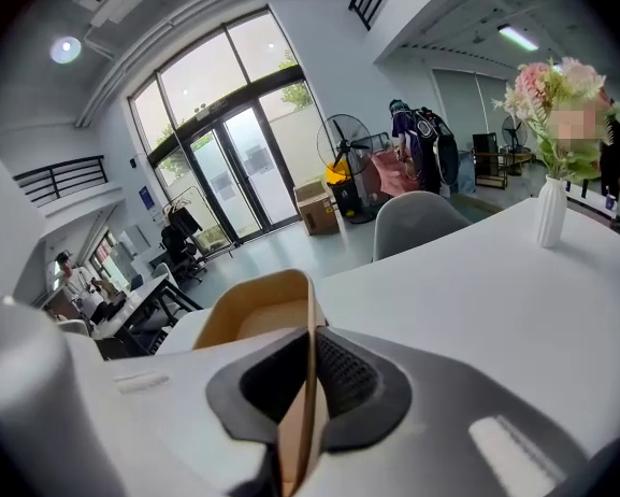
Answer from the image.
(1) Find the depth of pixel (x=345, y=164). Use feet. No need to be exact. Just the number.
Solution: 7
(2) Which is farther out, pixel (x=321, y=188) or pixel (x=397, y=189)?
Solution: pixel (x=321, y=188)
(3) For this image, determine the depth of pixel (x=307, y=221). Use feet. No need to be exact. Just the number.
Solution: 8
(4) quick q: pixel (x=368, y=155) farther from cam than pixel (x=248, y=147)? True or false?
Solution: false
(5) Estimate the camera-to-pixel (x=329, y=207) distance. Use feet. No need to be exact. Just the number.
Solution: 7
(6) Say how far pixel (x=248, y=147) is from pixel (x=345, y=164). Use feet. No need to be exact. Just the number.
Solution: 6
